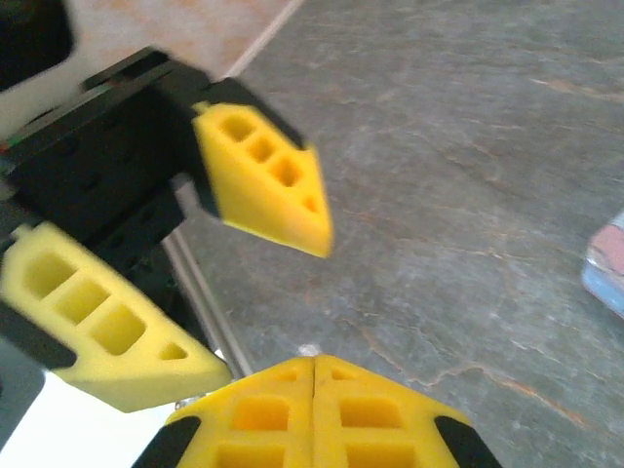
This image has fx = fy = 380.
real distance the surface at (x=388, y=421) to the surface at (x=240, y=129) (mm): 107
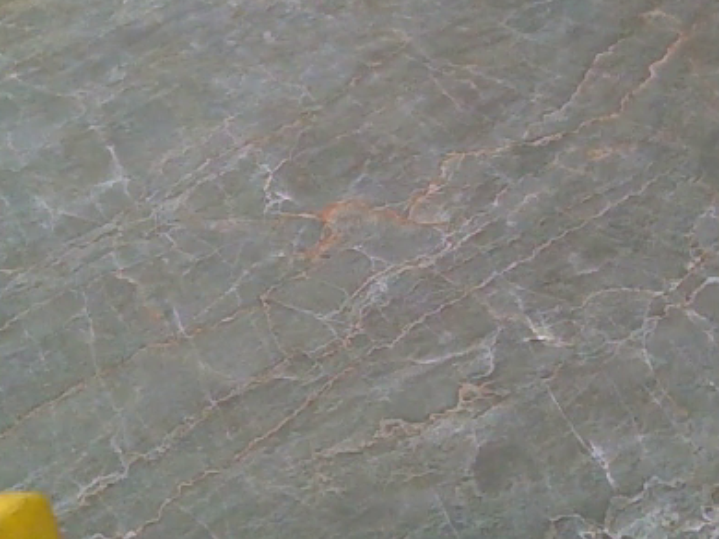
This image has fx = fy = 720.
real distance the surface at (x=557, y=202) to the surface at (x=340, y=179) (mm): 76
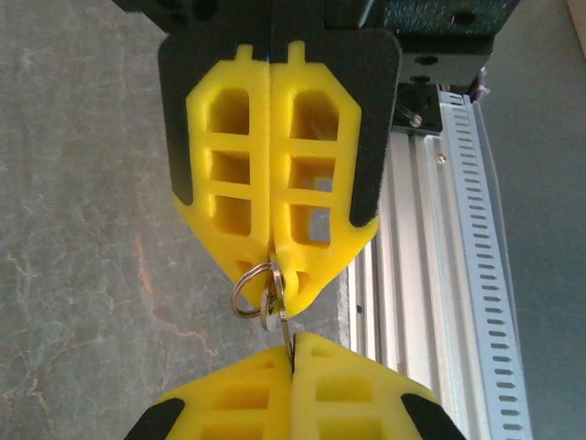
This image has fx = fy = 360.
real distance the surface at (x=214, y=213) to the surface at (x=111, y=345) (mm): 244
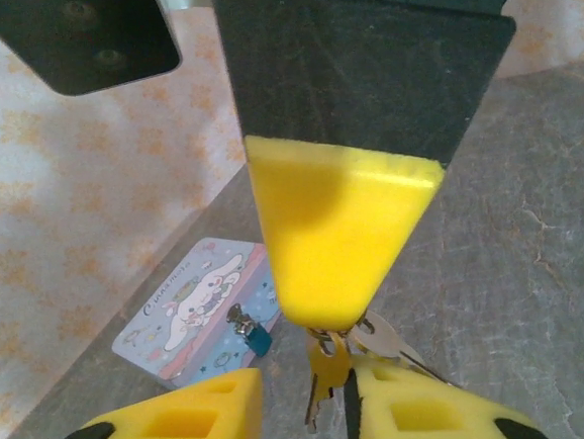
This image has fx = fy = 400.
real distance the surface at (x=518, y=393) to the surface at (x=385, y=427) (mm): 294
